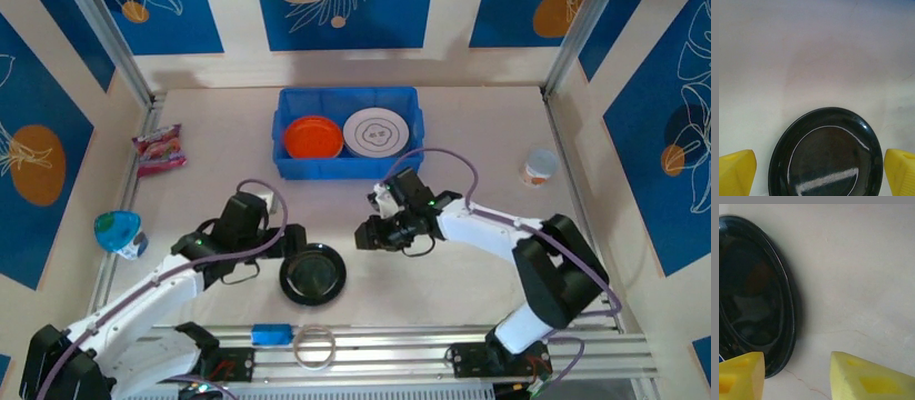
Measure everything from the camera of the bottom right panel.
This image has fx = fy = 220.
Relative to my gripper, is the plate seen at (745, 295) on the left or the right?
left
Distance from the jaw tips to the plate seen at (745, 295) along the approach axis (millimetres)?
106 mm
